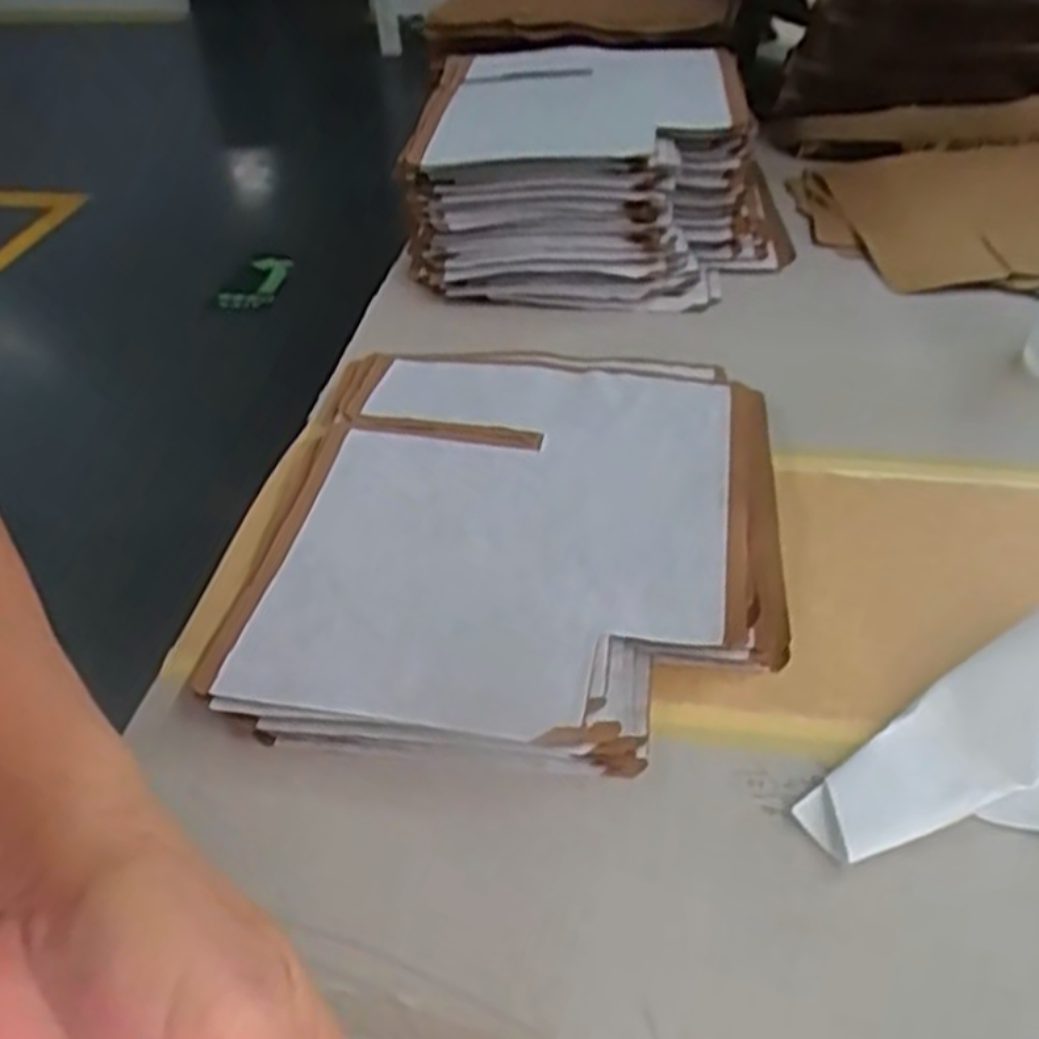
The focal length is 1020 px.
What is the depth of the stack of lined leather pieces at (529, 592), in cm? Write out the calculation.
Edge pixels: (200, 656), (789, 656)
True span ≈ 26.0 cm
Span in pixels = 789 − 200 = 589 px
Depth = focal length × true span ÷ span in pixels = 1020 × 26.0 ÷ 589 = 45.0 cm
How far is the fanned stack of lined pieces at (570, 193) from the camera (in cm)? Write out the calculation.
Edge pixels: (397, 178), (766, 186)
True span ≈ 25.1 cm
Span in pixels = √((766 − 397)² + (186 − 178)²) = 369 px
Depth = focal length × true span ÷ span in pixels = 1020 × 25.1 ÷ 369 = 69.4 cm
